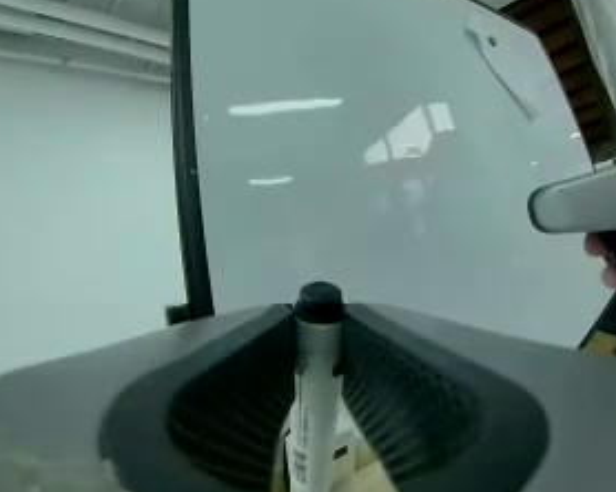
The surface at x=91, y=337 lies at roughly 6 ft from the camera.
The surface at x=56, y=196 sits 5 ft from the camera.
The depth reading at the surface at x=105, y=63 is 5 ft.
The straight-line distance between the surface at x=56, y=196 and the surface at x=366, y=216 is 6 ft.
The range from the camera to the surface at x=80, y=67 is 5 ft.
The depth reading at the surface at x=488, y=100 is 2 ft.
